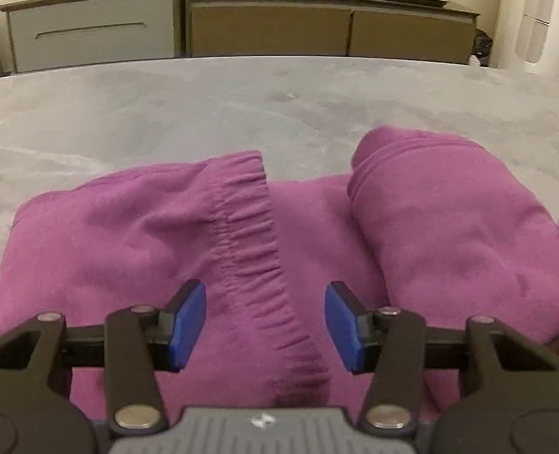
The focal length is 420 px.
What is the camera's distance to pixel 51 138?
38.5cm

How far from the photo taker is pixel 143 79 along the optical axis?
1.673ft

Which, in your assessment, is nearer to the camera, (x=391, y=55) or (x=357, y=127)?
(x=357, y=127)

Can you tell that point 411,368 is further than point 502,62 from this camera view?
No

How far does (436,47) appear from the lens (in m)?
1.38

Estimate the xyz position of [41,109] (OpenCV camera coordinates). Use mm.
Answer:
(-283, -136, 434)

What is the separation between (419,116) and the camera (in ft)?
1.61

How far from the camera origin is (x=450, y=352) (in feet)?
0.31

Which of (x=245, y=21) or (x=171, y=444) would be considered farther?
(x=245, y=21)

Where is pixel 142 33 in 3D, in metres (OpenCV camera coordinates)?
(-0.447, -0.623, 1.226)

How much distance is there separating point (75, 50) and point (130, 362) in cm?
144.4

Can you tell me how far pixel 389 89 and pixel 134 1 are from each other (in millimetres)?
1009

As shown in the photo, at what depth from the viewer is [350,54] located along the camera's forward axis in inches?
53.53

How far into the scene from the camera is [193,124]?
1.394 feet

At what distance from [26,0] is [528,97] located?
56.60 inches

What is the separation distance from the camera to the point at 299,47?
1.32 meters

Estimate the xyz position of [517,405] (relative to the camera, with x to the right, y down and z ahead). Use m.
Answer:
(0.042, 0.032, 0.062)

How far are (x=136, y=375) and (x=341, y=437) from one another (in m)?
0.04

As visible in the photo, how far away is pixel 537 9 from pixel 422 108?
57.39 inches

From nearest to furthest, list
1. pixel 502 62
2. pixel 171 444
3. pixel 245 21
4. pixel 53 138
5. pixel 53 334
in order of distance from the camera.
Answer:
pixel 171 444
pixel 53 334
pixel 53 138
pixel 245 21
pixel 502 62

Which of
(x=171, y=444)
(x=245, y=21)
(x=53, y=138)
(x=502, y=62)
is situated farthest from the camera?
(x=502, y=62)

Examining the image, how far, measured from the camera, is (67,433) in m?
0.06

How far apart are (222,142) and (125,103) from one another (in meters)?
0.15
